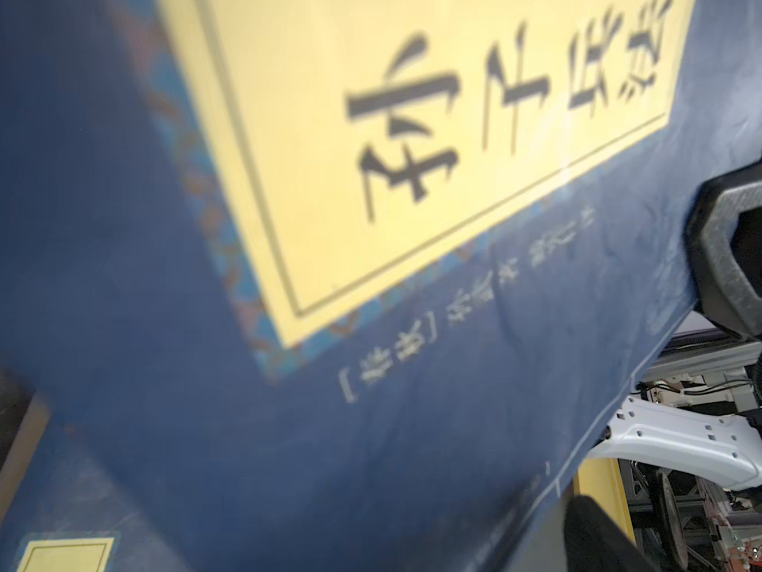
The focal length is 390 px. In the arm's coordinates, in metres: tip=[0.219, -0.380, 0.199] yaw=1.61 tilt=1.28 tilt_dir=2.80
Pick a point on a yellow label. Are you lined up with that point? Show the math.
Yellow label: at (61, 568)
Going straight down, the gripper lands at: (138, 566)
Error right in the picture: about -0.028 m
Error up in the picture: about -0.002 m
Picture right, in the arm's axes = (cos(yaw), sin(yaw)) = (cos(1.61), sin(1.61)) = (-0.039, 0.999)
Picture up, in the arm's axes = (-sin(yaw), cos(yaw)) = (-0.999, -0.039)
Move = error right * picture right + error up * picture up = -0.028 * (-0.039, 0.999) + (-0.002) * (-0.999, -0.039) = (0.003, -0.028) m
Goal = tip + move = (0.219, -0.380) + (0.003, -0.028) = (0.222, -0.408) m
Distance to move = sqrt(0.003^2 + (-0.028)^2) = 0.028 m
Lined up (within 0.02 m)? 0.028 >= 0.02, so no
